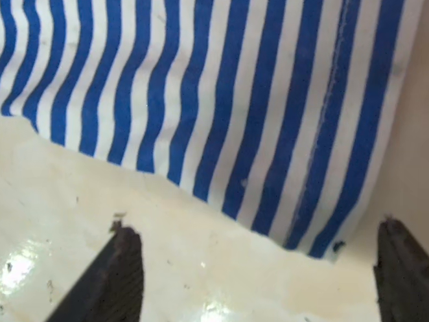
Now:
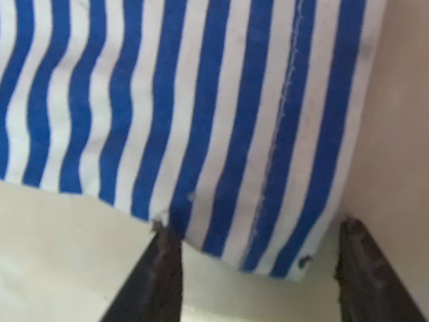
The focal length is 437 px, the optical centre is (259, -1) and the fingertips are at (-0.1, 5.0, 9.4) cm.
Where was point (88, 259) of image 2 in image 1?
[155, 228]
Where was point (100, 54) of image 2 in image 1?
[173, 59]
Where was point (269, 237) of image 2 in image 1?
[308, 223]
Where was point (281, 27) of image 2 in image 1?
[325, 47]
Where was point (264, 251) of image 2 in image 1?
[304, 234]
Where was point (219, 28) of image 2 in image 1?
[272, 45]
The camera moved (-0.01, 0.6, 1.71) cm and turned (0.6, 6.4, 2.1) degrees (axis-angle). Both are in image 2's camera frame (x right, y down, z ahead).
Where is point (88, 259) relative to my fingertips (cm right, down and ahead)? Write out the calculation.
Match in image 1: (155, 228)
Lens distortion: small
With the camera's turn undone = (155, 228) rotated by (-0.6, -6.4, -2.1) degrees = (110, 246)
Parallax in x = 110 - 88 = 22 px
Pixels from centre = 110 - 259 = -149 px
Depth = (focal length × move right - pixels from centre × move ahead) / parallax = (437 × (-0.01) - (-149) × 1.71) / 22 = (-4.37 - (-254.79)) / 22 = 250.42 / 22 = 11.4 cm
Right of the camera ≈ -4.5 cm
Down from the camera ≈ 6.4 cm
Offset = (right, down, depth) - fingertips = (-4.5, 6.4, 11.4) - (-0.1, 5.0, 9.4) = (-4.4, 1.4, 2.0) cm
Between the fingers? no
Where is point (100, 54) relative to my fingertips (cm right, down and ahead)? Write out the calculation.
Match in image 1: (173, 59)
Lens distortion: small
With the camera's turn undone = (173, 59) rotated by (-0.6, -6.4, -2.1) degrees = (123, 70)
Parallax in x = 123 - 100 = 23 px
Pixels from centre = 123 - 259 = -136 px
Depth = (focal length × move right - pixels from centre × move ahead) / parallax = (437 × (-0.01) - (-136) × 1.71) / 23 = (-4.37 - (-232.56)) / 23 = 228.19 / 23 = 9.9 cm
Right of the camera = (x - centre x) × depth / focal length = (100 - 259) × 9.9 / 437 = -3.6 cm
Down from the camera = (y - centre y) × depth / focal length = (54 - (-1)) × 9.9 / 437 = 1.2 cm
Offset = (right, down, depth) - fingertips = (-3.6, 1.2, 9.9) - (-0.1, 5.0, 9.4) = (-3.5, -3.8, 0.5) cm
Between the fingers? no
